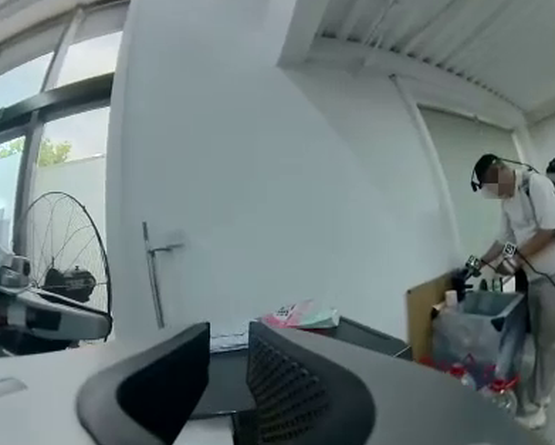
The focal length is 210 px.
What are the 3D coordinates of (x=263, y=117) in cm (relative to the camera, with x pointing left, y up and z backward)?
(6.9, 64.4, -123.8)

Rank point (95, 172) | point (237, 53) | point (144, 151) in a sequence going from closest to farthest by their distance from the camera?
point (144, 151) → point (95, 172) → point (237, 53)

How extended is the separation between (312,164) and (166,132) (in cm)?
87.9

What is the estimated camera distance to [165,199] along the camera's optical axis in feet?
3.280

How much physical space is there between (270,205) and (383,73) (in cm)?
169.1

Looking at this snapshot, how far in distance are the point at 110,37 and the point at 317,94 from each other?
7.337 ft

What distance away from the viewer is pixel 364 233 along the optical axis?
1.297m

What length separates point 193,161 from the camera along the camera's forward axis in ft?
3.523

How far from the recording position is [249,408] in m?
0.283

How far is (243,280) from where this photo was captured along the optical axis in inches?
41.36

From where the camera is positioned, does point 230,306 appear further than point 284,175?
No

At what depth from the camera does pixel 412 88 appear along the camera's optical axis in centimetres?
173.3

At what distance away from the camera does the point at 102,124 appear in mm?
1225

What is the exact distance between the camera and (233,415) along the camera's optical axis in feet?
0.894

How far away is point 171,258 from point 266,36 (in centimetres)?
174.7

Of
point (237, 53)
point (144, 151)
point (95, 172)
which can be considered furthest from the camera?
point (237, 53)

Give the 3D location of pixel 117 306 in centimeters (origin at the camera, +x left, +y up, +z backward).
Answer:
(77.6, -43.2, -83.4)

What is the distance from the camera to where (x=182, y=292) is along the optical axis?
0.954 meters

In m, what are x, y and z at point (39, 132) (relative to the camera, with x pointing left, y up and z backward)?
(1.942, 0.770, -1.015)

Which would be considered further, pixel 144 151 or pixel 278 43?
pixel 278 43

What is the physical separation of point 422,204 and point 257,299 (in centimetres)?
134.8

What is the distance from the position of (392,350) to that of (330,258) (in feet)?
2.635
